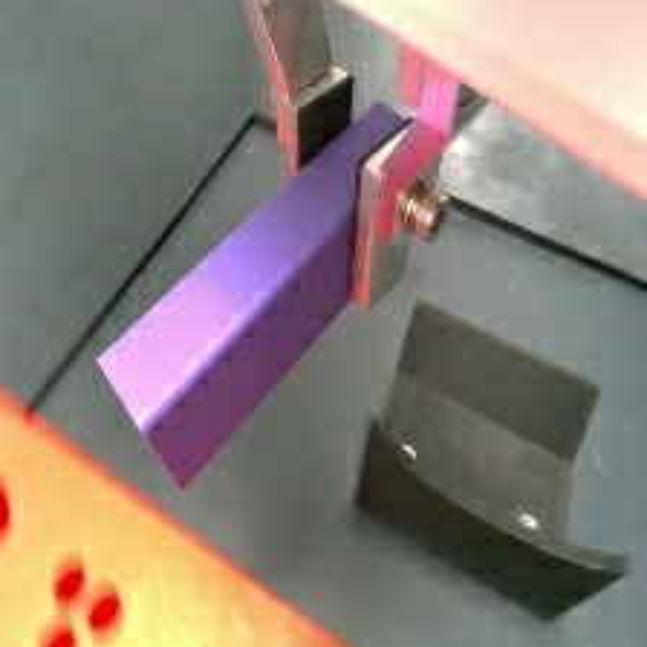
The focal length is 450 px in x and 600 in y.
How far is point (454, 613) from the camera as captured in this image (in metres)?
0.25

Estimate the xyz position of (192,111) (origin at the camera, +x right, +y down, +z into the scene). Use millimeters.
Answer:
(-114, -139, 394)

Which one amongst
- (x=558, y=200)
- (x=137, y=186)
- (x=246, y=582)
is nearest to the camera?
(x=246, y=582)

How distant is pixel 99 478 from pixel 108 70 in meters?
0.24

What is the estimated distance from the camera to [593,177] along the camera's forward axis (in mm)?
368

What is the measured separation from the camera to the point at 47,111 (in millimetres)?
310

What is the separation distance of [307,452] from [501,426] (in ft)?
0.42

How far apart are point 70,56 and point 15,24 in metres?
0.03

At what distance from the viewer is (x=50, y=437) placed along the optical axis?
0.768ft

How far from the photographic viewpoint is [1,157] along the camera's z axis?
0.29 m

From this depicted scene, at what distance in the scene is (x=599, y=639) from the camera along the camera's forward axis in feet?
0.81

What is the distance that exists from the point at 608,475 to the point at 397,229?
24.2 cm

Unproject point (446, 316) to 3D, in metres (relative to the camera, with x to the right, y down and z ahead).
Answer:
(0.081, -0.003, 0.301)

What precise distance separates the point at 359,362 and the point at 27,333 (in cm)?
22.4

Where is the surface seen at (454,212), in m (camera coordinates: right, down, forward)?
(0.116, -0.074, 0.403)

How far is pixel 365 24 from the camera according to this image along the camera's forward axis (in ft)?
1.34

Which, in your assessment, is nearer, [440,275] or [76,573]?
[76,573]

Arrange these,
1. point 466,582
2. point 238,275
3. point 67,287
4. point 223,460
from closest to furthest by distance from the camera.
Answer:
1. point 238,275
2. point 466,582
3. point 223,460
4. point 67,287

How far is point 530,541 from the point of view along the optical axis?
0.691 ft

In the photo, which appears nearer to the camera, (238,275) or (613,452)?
(238,275)

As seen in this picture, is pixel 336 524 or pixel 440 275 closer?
pixel 336 524

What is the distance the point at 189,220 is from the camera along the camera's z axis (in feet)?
1.25

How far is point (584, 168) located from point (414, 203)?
311 mm
